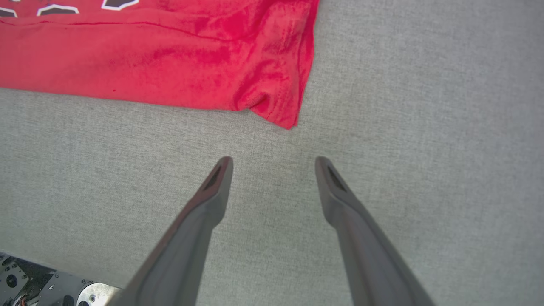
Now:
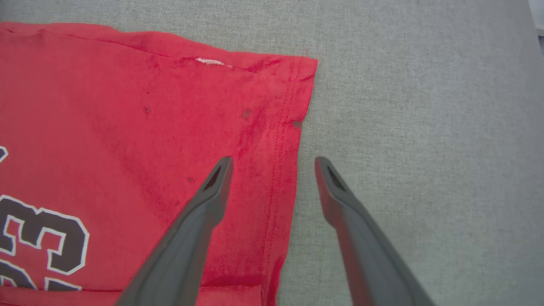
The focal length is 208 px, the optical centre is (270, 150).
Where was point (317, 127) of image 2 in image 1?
[380, 52]
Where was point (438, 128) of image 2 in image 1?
[496, 70]
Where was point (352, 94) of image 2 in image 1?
[418, 24]
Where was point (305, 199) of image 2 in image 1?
[362, 121]
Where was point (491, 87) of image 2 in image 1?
out of view
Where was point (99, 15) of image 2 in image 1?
out of view
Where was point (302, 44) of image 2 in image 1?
out of view
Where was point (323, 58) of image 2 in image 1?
out of view
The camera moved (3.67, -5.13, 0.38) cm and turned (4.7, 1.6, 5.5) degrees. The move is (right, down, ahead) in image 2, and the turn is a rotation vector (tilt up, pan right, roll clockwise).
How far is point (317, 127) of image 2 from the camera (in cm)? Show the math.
Same point in image 1: (380, 52)
Lens distortion: small
Corrected for the turn = (380, 52) rotated by (-4.7, -1.6, -5.5) degrees = (360, 64)
Parallax in y = 64 - 127 = -63 px
Pixels from centre = 64 - 150 = -86 px
Depth = (focal length * move down - pixels from centre * move ahead) / parallax = (208 * (-5.13) - (-86) * 0.38) / (-63) = (-1067.04 - (-32.68)) / (-63) = -1034.36 / (-63) = 16.4 cm
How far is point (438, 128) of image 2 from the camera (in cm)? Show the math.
Same point in image 1: (496, 70)
Lens distortion: too large to triangulate
Depth by eye ~ 16.6 cm
